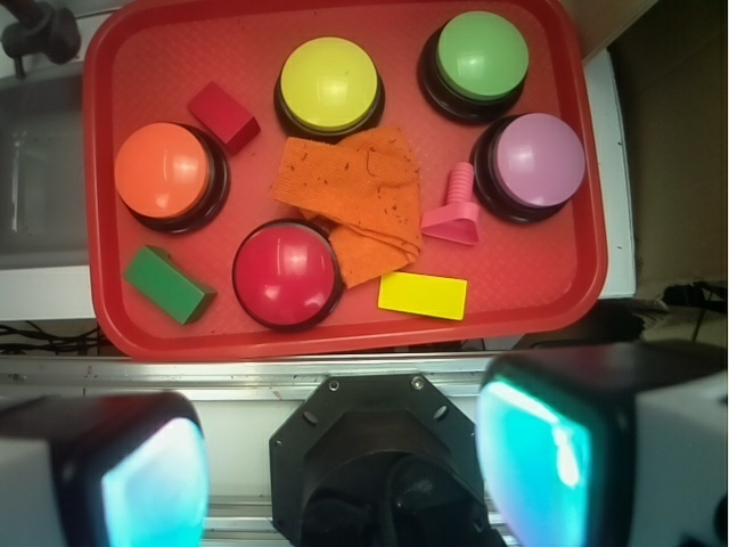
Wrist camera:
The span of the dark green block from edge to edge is 3 cm.
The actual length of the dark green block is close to 6 cm.
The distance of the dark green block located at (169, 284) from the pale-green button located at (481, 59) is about 28 cm.
